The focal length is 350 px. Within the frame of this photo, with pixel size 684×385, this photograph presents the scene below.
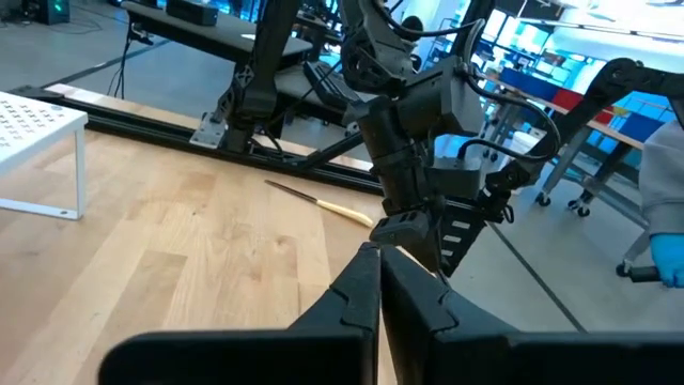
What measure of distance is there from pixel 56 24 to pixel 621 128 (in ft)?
19.29

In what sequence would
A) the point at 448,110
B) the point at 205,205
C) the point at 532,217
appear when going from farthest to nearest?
the point at 532,217 → the point at 205,205 → the point at 448,110

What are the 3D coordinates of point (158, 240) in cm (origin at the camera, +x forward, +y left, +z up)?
(43.5, 23.5, -5.6)

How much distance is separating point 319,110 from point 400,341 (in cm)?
101.8

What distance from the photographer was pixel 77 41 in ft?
11.60

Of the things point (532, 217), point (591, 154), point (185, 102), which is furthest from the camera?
point (591, 154)

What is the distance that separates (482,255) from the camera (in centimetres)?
245.8

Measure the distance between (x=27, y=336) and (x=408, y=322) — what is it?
0.37 m

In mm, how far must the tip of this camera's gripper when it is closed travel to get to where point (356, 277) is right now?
30

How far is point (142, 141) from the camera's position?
628 mm

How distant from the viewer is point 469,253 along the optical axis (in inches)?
94.94

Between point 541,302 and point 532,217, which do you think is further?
point 532,217

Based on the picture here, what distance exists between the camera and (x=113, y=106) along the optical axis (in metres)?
0.71

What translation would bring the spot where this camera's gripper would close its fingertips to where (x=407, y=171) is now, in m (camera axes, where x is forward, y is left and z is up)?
(0.269, -0.059, 0.046)

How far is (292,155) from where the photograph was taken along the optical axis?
0.74 metres

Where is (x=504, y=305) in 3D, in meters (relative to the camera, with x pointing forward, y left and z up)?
(2.013, -0.938, -0.640)

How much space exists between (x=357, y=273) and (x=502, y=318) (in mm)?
2117

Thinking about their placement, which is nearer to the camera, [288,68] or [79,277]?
[79,277]

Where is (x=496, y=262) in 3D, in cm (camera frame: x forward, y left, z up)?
(242.6, -106.8, -46.9)

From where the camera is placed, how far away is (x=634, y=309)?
2442 millimetres

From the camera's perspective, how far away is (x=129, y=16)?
1.03 meters

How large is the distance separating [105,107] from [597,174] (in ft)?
14.60

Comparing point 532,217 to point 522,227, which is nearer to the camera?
point 522,227

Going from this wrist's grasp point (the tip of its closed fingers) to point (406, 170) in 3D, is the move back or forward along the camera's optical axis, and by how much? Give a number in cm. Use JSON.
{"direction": "forward", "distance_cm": 26.9}

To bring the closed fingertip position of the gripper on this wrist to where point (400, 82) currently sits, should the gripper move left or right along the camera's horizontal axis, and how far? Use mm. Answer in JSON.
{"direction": "right", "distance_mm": 47}

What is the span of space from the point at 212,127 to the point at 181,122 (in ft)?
0.28

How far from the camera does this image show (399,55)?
1.285 feet
